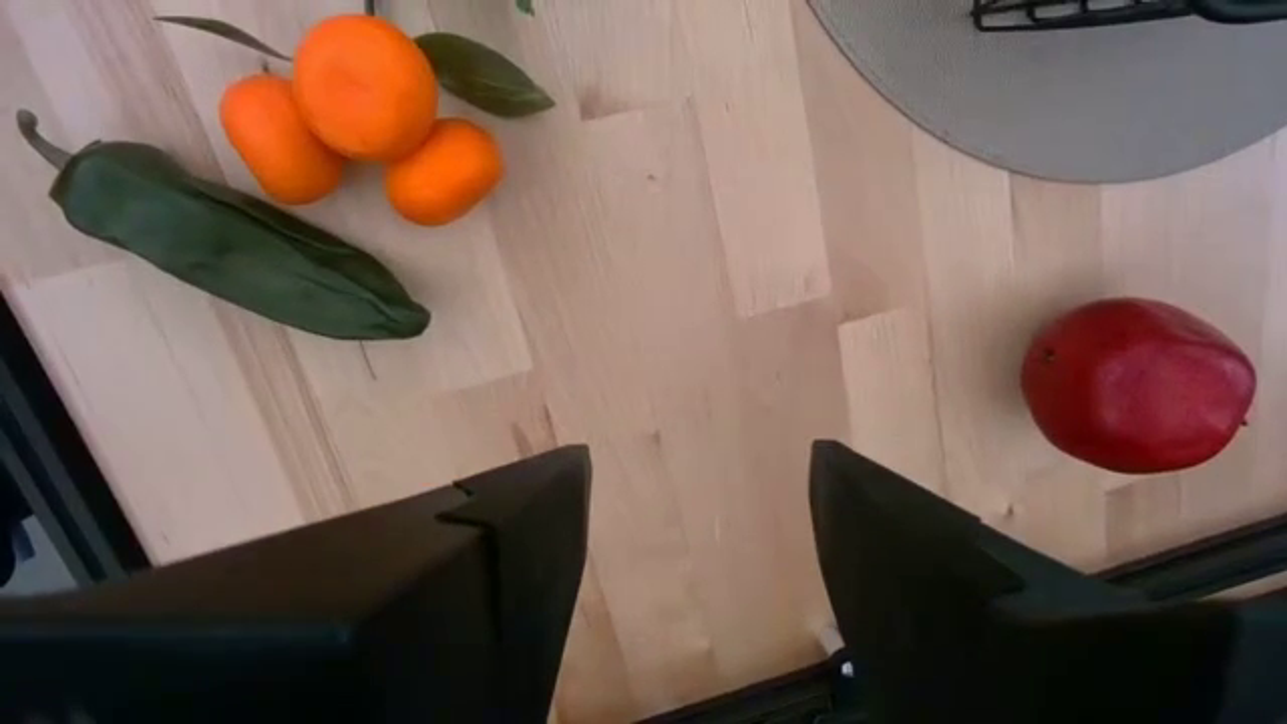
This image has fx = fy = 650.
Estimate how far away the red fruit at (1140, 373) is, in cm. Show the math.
True span ≈ 7.8 cm
Endpoints: (1108, 470), (1164, 302)
Apparent span = √((1164 − 1108)² + (470 − 302)²) = 177 px
Depth = focal length × true span / apparent span = 650 × 7.8 / 177 = 28.6 cm
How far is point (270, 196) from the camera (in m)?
0.230
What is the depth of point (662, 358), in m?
0.299
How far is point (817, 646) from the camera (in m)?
0.361
